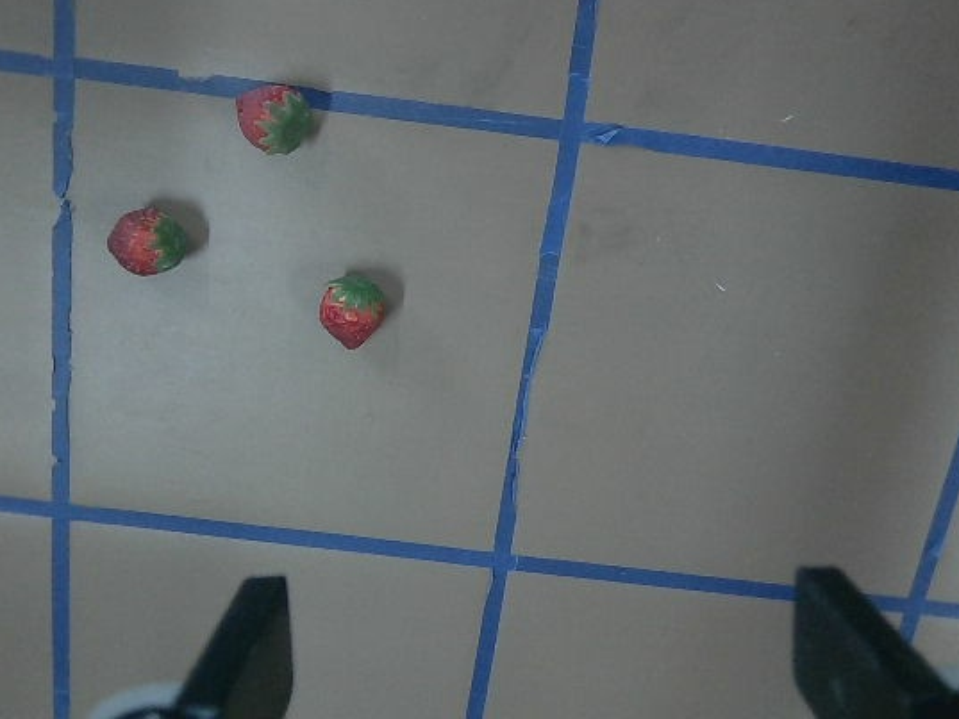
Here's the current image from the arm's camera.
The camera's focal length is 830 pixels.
[INFO] the strawberry at pixel (354, 307) distance to camera (mm): 393
[INFO] TCP correction for the strawberry at pixel (354, 307) (mm; positive means left and down): 71, -27
